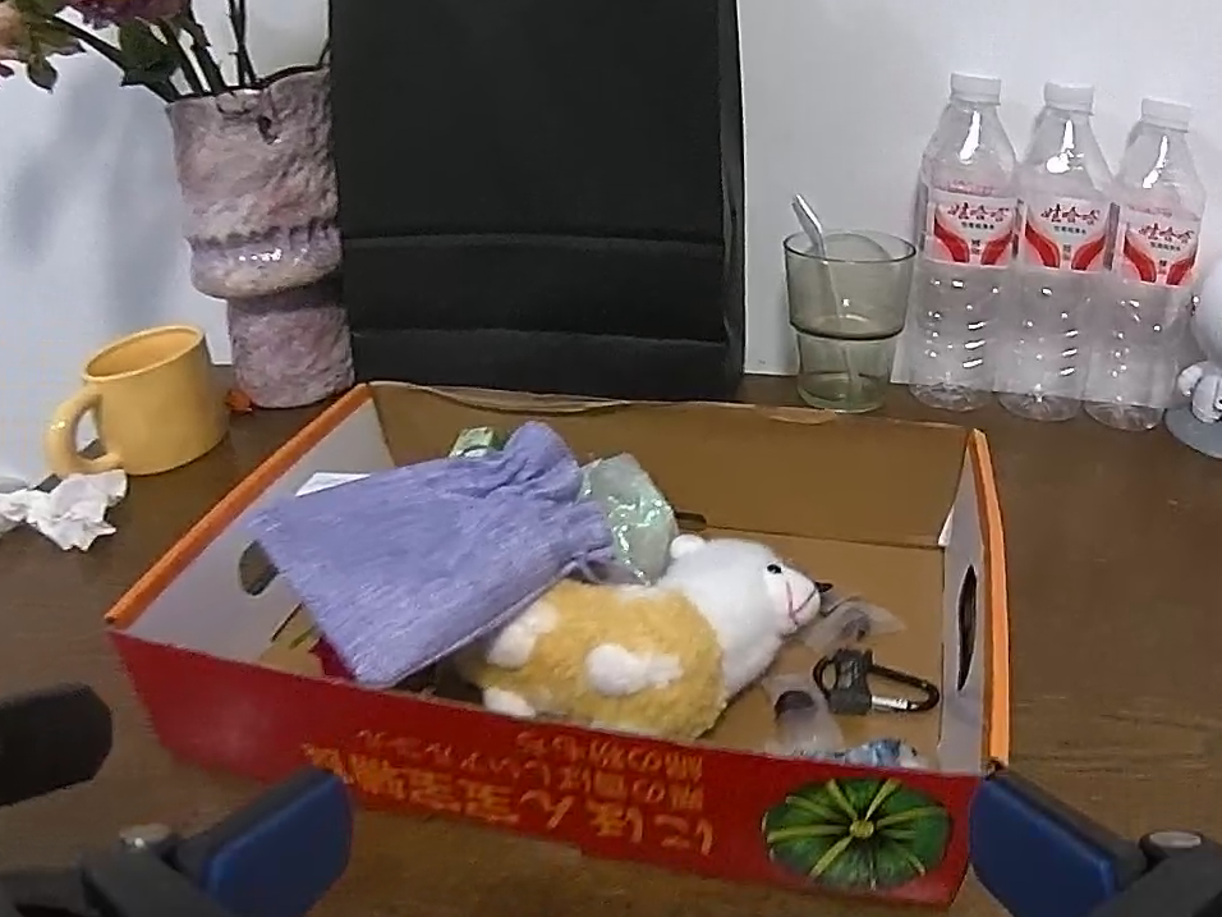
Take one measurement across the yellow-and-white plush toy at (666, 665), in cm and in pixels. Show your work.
True size: about 6.7 cm
Endpoints: (603, 585), (713, 725)
Size in pixels = sqrt((713 - 603)^2 + (725 - 585)^2) = 178 px
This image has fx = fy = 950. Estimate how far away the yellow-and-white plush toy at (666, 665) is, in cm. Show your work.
Depth = focal length * true size / size in pixels = 950 * 6.7 / 178 = 35.8 cm
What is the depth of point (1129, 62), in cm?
51.5
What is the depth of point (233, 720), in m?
0.334
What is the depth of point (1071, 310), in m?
0.571
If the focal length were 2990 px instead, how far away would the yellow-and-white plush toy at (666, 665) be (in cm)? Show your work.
Depth = focal length * true size / size in pixels = 2990 * 6.7 / 178 = 112.5 cm
